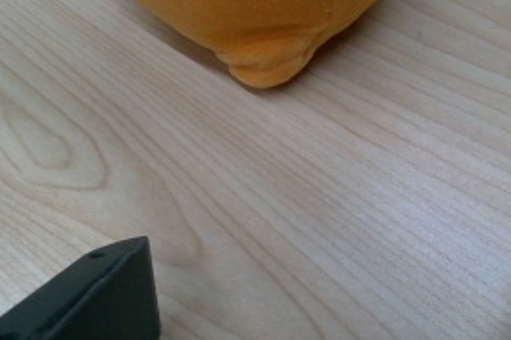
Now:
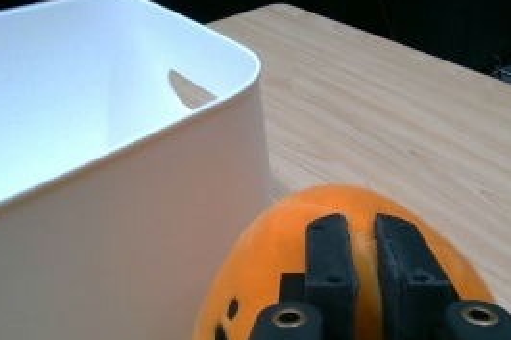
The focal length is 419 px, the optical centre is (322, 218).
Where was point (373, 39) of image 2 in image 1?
out of view
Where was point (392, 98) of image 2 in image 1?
out of view
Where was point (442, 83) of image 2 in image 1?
out of view
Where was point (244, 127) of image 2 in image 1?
out of view
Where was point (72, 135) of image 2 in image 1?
out of view
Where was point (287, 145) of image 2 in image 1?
out of view
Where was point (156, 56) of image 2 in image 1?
out of view
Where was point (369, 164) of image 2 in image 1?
out of view
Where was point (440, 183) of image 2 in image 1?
out of view
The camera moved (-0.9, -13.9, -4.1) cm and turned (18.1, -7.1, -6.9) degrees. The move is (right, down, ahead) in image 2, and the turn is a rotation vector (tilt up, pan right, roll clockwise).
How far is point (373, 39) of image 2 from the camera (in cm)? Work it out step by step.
Match in image 1: out of view, so can't triangulate
Depth by eye ≈ 57.2 cm
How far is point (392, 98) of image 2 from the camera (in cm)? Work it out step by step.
Match in image 1: out of view, so can't triangulate
Depth by eye ≈ 45.4 cm
